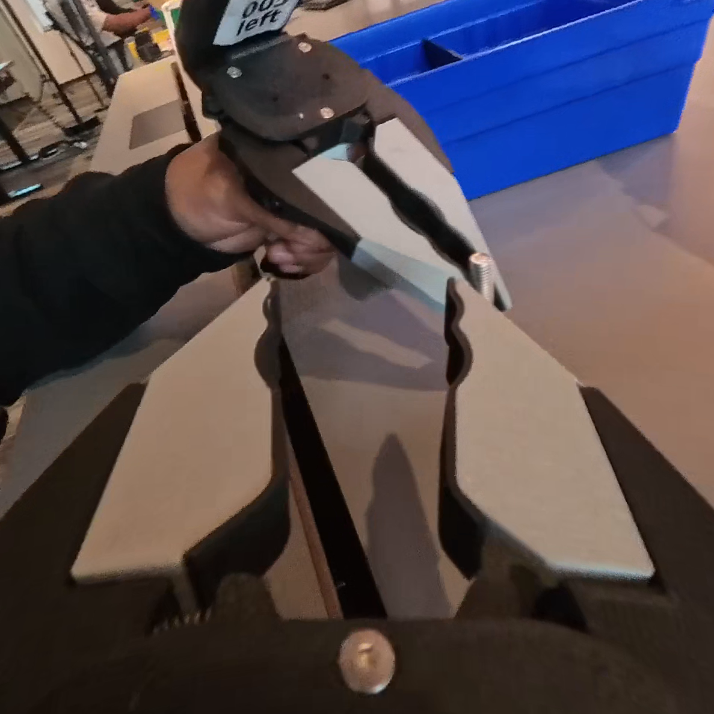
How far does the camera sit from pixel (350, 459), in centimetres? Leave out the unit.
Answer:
23.1
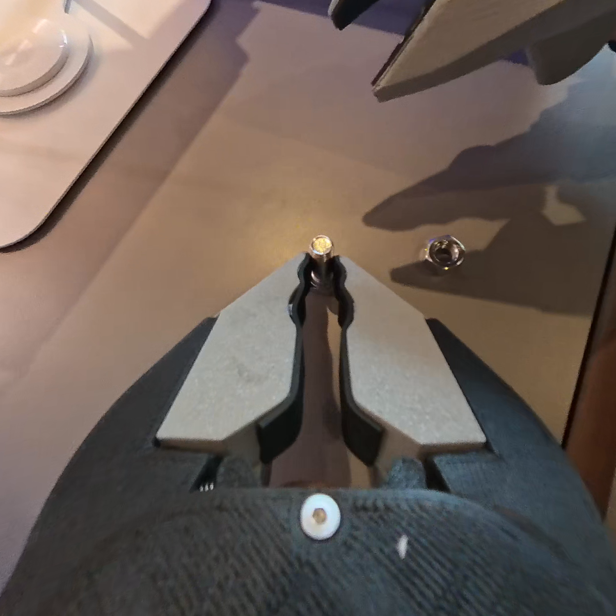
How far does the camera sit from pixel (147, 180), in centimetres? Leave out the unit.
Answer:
18.7
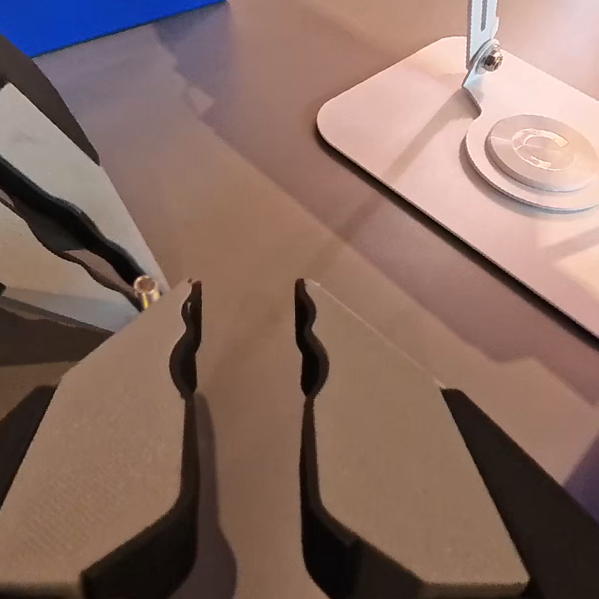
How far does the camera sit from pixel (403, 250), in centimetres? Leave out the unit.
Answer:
27.5
